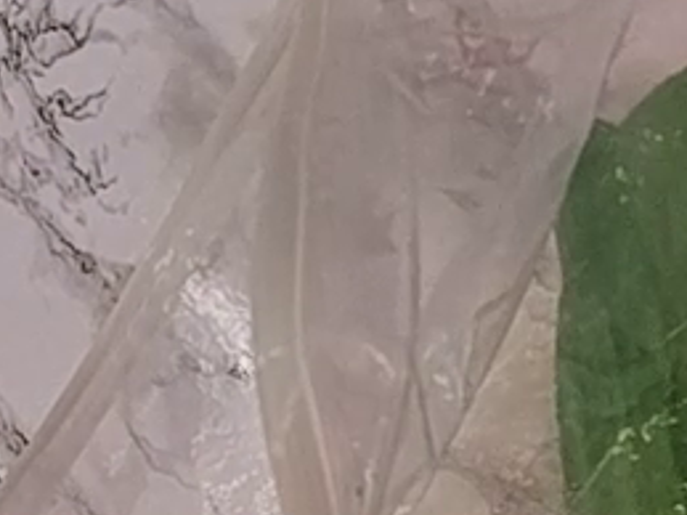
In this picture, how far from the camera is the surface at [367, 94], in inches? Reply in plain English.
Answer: The depth of the surface at [367, 94] is 10.2in.
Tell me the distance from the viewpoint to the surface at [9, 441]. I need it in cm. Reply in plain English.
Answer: The estimated depth of the surface at [9, 441] from the camera is 32.1cm.
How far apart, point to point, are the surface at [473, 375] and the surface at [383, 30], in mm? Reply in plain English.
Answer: Taking depth into account, the surface at [473, 375] and the surface at [383, 30] are 100mm apart.
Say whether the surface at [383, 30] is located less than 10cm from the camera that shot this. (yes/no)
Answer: No
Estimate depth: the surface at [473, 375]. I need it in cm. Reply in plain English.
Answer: The surface at [473, 375] sits 23.7cm from the camera.
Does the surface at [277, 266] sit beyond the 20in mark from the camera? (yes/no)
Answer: No
